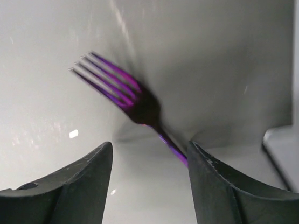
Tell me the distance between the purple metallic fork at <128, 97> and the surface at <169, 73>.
3.1 centimeters.
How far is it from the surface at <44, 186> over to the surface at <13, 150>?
12.5 centimeters.
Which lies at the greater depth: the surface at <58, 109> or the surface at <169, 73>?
The surface at <58, 109>.
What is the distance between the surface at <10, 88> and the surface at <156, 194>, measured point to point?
13.6 centimeters.
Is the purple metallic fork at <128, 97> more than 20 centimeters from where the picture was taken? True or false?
False.
